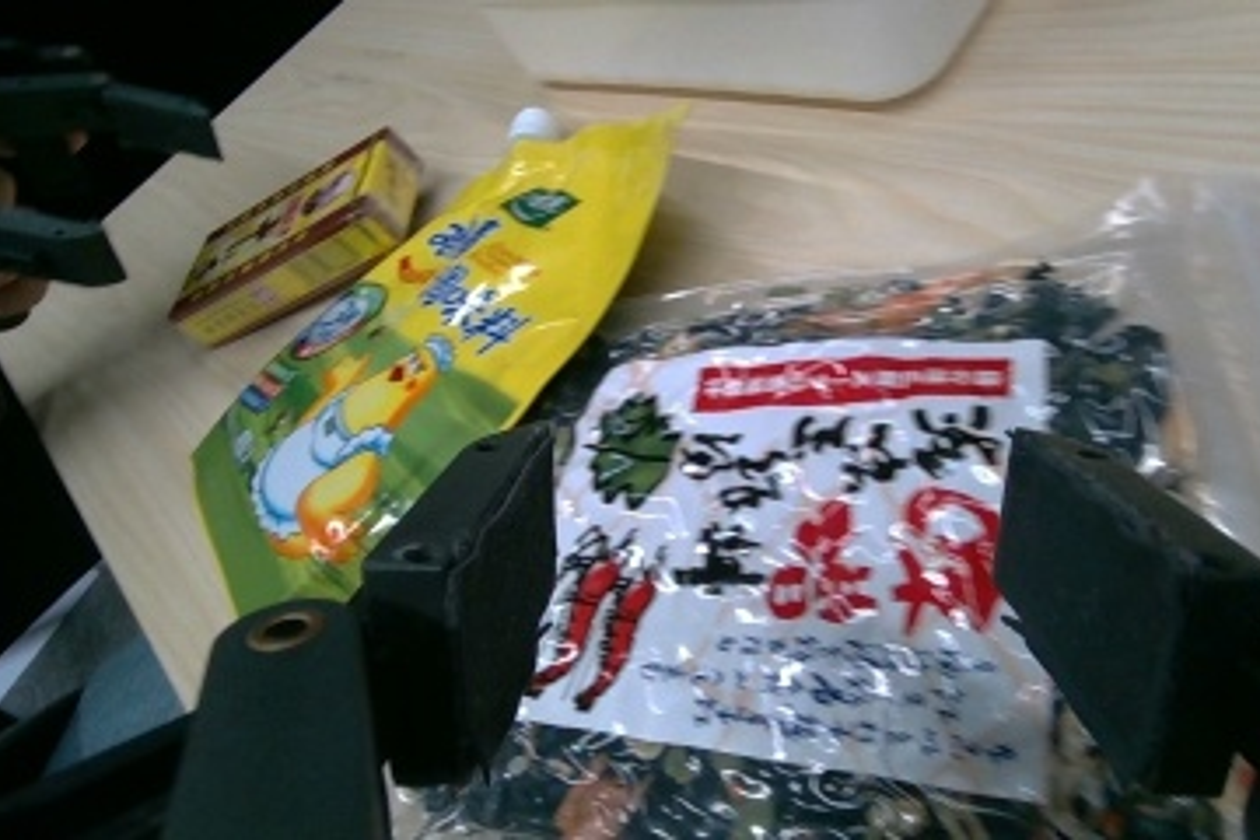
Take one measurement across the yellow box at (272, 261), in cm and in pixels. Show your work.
Physical size ~ 13.2 cm
Edge pixels: (172, 321), (421, 172)
Size in pixels = sqrt((421 - 172)**2 + (321 - 172)**2) = 290 px
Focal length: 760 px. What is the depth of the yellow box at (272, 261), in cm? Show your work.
Depth = focal length * physical size / size in pixels = 760 * 13.2 / 290 = 34.6 cm
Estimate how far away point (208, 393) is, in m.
0.337
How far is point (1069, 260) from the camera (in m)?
0.189
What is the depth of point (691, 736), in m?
0.154
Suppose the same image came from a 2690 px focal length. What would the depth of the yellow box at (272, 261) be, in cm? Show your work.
Depth = focal length * physical size / size in pixels = 2690 * 13.2 / 290 = 122.4 cm
